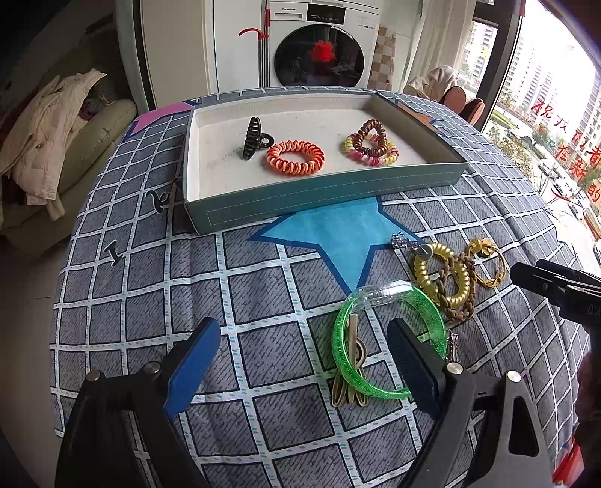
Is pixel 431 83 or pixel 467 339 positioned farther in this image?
pixel 431 83

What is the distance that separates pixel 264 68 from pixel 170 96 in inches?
17.47

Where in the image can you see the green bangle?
[387, 338]

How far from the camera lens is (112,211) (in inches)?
7.14

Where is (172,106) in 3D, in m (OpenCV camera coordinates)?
(-0.254, -0.295, 0.330)

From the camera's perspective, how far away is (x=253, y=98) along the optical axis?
263 mm

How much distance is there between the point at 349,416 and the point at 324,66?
1.40m

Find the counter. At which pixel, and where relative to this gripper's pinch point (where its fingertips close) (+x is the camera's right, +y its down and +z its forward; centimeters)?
(150, 285), offset (-11.1, -1.4, 1.2)

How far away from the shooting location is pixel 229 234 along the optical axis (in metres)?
0.17

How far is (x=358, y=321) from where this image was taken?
0.14 m

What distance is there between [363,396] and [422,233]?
141 mm

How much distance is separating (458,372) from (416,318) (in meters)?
0.08

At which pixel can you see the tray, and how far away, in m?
(323,195), 0.177 m

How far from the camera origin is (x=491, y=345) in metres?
0.13

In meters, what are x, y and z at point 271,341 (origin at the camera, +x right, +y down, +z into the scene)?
(-0.018, 0.049, 0.128)

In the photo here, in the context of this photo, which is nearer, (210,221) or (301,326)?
(301,326)

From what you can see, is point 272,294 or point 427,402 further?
point 272,294

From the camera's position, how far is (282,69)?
0.92m

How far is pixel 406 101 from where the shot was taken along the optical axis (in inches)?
15.75

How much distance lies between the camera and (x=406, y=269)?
0.16m
